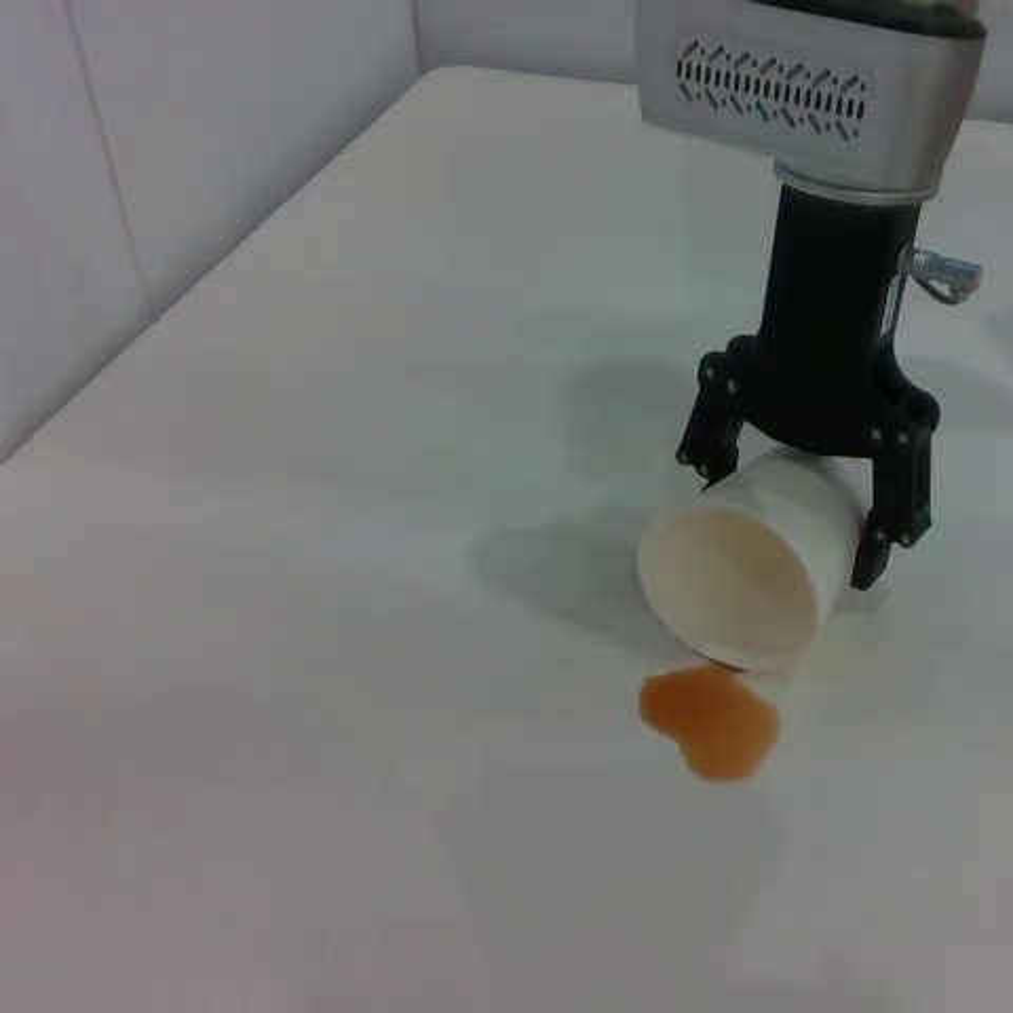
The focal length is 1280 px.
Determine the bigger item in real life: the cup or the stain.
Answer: The cup.
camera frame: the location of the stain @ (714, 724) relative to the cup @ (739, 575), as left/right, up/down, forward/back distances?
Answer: Left by 9 mm, down by 54 mm and forward by 2 mm.
